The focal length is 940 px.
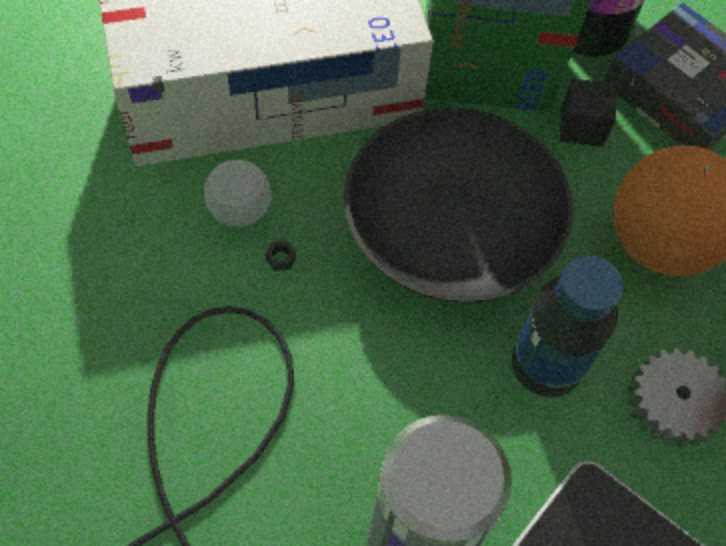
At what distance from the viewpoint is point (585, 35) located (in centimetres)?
64.5

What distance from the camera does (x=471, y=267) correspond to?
1.867 feet

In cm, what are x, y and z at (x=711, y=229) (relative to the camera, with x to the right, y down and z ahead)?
(19.3, -2.4, 52.2)

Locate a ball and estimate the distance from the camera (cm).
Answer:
[237, 193], 54.8 cm

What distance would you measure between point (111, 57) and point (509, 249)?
0.259 meters

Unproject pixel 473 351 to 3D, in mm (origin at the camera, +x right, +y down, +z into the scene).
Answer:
(64, 46, 546)

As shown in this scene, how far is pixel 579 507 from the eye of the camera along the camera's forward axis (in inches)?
19.45

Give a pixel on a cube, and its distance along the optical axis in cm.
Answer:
(589,113), 59.9 cm

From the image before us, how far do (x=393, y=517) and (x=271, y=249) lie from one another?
0.765ft

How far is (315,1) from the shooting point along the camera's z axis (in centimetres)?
57.4

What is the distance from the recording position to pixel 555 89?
2.013ft

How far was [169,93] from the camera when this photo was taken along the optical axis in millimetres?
548

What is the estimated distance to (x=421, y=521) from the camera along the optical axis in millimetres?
361

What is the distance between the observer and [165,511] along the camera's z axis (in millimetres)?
488
